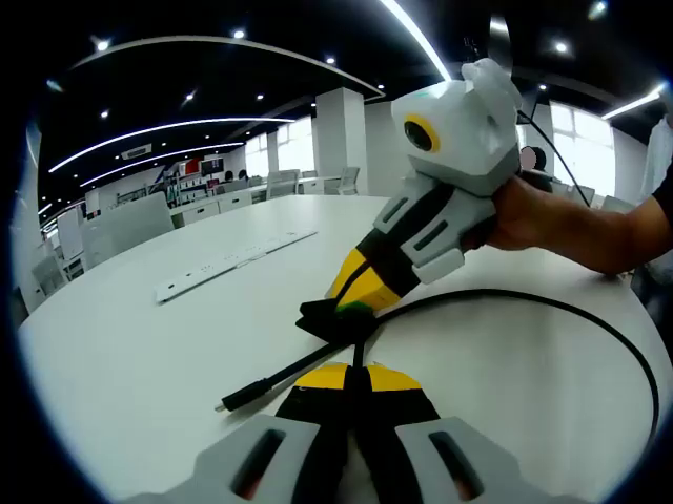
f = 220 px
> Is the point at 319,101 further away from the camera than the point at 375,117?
No.
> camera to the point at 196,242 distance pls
The point at 196,242 sits about 0.42 m away.
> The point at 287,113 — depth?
4.78 m.
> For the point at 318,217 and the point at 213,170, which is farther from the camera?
That's the point at 213,170.
